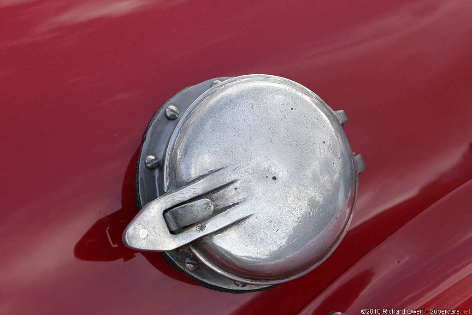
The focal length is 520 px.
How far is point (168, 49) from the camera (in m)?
0.318
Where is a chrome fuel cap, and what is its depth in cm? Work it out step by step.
Position in the image: (246, 182)
Edge pixels: (125, 231), (350, 146)
Size in the image = √((350 − 125)² + (231 − 146)²) = 241 px
Real size ≈ 12.8 cm
Distance = focal length × real size / size in the image = 520 × 12.8 / 241 = 27.6 cm
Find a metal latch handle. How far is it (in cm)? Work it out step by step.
Position in the image: (157, 227)
Edge pixels: (123, 242), (236, 180)
Size in the image = √((236 − 123)² + (242 − 180)²) = 129 px
Real size ≈ 6.4 cm
Distance = focal length × real size / size in the image = 520 × 6.4 / 129 = 25.8 cm
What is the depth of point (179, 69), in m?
0.320
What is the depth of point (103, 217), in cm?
29.5
